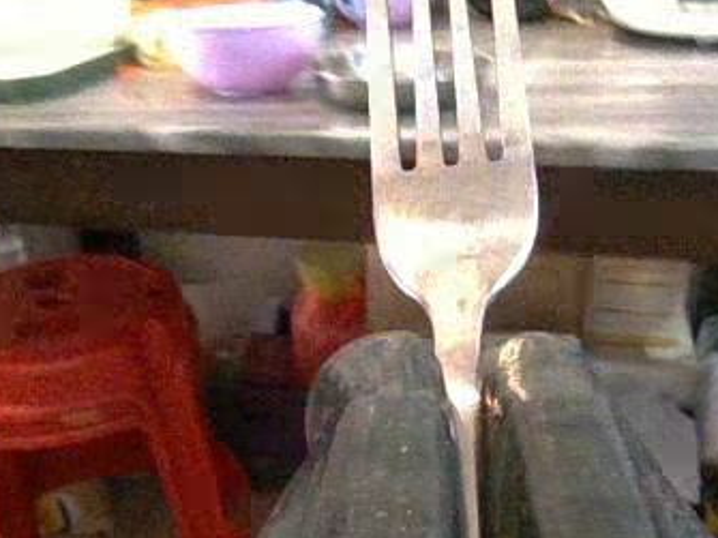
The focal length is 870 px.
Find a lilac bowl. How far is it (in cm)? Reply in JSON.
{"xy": [247, 50], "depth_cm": 71.3}
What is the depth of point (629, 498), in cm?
6.7
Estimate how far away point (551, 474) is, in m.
0.069
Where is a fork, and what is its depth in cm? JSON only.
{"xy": [453, 221], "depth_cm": 11.5}
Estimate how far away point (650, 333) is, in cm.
121.8
